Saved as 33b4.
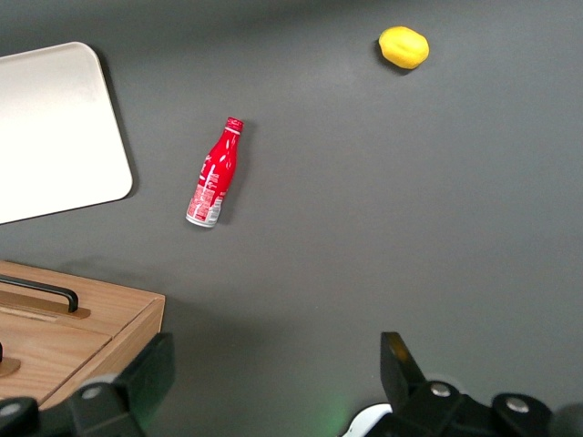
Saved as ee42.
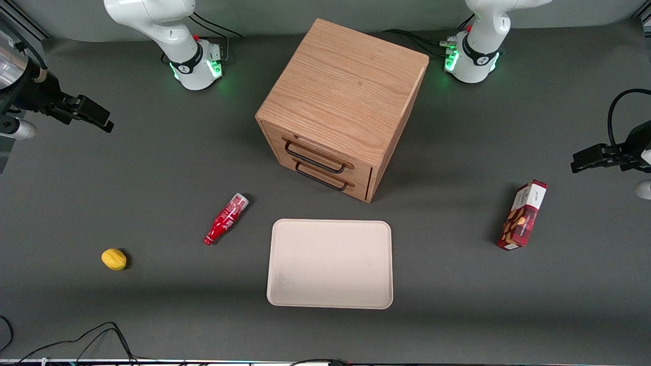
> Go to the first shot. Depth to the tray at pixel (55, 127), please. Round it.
61cm
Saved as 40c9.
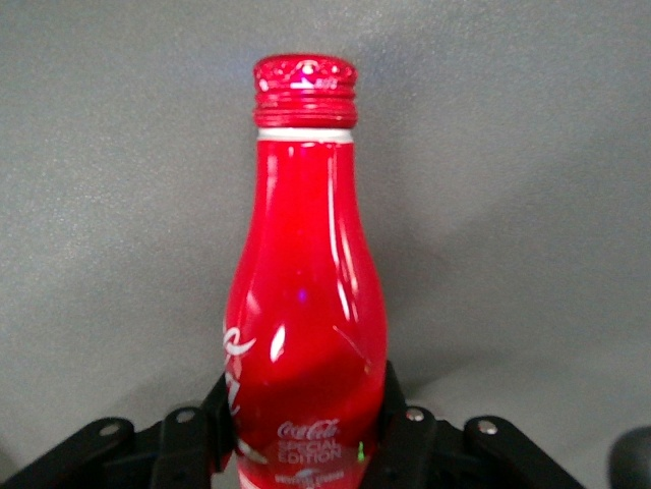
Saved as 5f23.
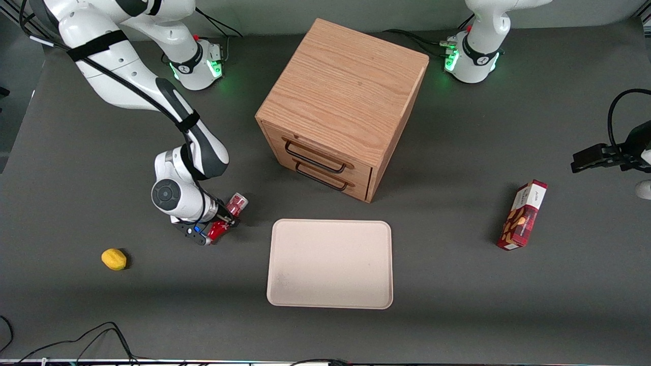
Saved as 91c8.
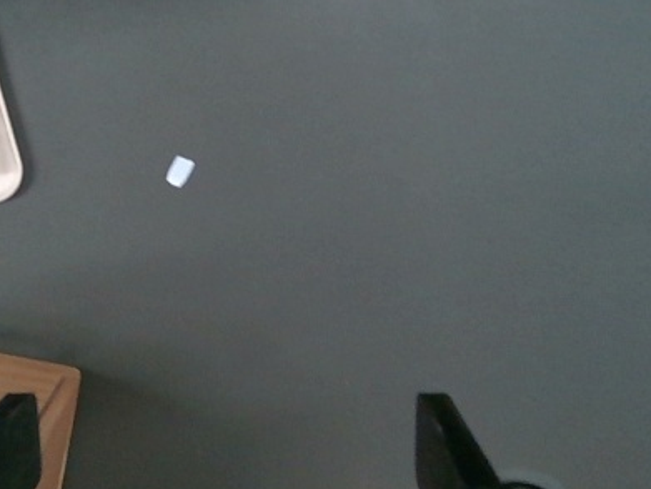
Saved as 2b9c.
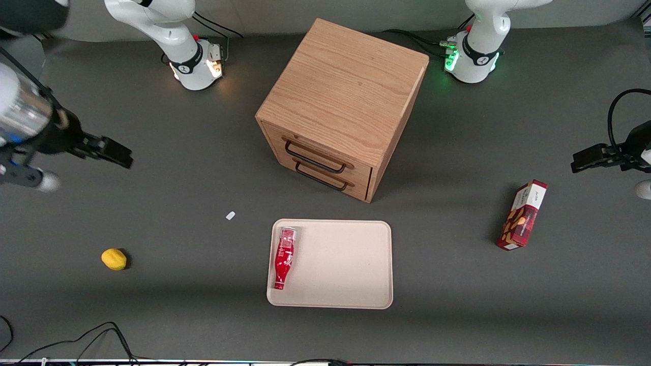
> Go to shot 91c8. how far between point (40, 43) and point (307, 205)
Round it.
31cm
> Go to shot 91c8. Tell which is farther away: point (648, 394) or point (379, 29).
point (648, 394)
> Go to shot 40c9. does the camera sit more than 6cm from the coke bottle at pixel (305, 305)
yes
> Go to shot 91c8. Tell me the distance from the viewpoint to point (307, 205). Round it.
66cm
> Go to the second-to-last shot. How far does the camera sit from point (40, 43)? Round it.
58cm
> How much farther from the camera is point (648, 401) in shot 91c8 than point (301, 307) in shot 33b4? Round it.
11cm
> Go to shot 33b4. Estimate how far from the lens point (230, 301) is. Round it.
66cm
